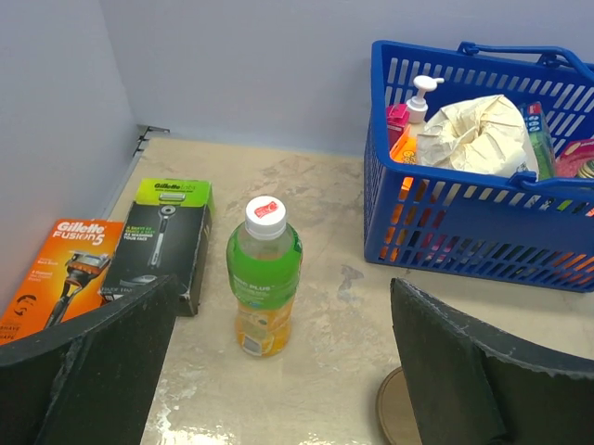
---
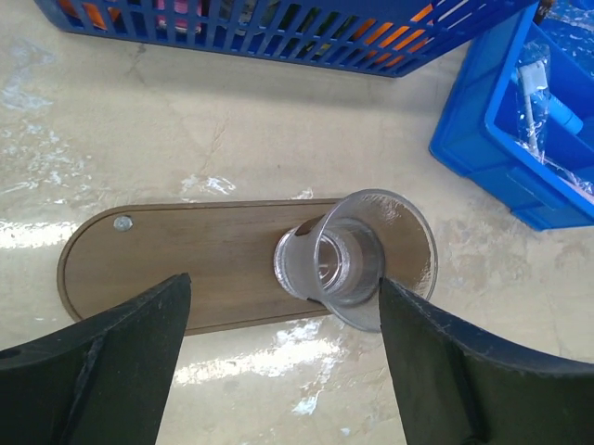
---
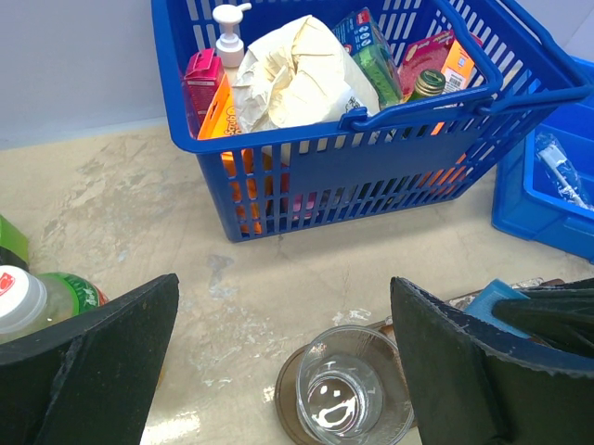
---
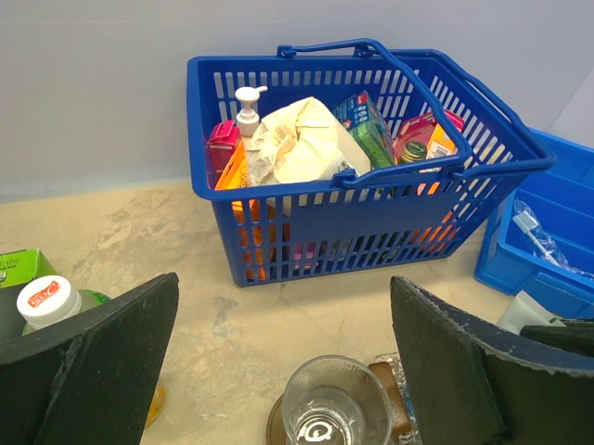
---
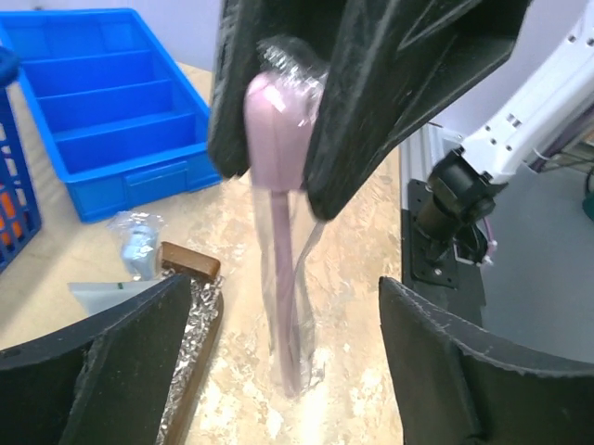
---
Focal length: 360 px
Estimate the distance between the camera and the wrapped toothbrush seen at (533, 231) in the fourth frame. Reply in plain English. Depth: 20.1 in.
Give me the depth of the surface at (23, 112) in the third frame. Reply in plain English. Roughly 19.3 in.
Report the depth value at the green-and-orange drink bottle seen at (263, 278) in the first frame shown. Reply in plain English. Around 11.1 in.
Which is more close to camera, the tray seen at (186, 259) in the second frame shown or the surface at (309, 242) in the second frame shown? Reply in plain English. It's the surface at (309, 242) in the second frame shown.
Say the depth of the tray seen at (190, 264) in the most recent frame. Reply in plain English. 12.9 in or so.
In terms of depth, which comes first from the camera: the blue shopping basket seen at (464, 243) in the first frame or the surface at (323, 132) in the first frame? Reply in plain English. The blue shopping basket seen at (464, 243) in the first frame is closer to the camera.
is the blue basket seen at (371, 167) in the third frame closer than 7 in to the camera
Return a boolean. false
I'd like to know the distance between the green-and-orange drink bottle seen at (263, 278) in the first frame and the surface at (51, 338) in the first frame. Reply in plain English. Best guess: 7.9 in.
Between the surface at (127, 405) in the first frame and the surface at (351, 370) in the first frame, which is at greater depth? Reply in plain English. The surface at (351, 370) in the first frame is further away.
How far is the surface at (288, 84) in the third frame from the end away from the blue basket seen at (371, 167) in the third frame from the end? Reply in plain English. Roughly 4.8 in in a straight line.
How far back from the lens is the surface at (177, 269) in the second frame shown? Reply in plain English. 10.7 in or so.
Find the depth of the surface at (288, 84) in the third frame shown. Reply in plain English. Its depth is about 11.5 in.
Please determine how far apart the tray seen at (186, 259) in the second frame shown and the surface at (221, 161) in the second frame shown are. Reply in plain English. Estimated: 3.7 in.
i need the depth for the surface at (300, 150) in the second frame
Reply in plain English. 13.6 in, roughly.
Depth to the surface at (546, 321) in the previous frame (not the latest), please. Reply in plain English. That's 9.4 in.
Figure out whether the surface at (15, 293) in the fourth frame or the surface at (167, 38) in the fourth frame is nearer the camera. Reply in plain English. That's the surface at (15, 293) in the fourth frame.
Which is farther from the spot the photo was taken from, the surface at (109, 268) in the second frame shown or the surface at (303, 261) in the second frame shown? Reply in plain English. The surface at (109, 268) in the second frame shown.
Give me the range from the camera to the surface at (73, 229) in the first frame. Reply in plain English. 18.5 in or so.
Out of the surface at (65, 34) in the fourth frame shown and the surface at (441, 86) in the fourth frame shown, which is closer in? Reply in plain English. Pretty sure it's the surface at (65, 34) in the fourth frame shown.
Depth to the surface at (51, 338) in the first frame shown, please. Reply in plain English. The surface at (51, 338) in the first frame shown sits about 3.2 in away.
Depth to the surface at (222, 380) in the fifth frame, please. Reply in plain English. Maybe 14.6 in.
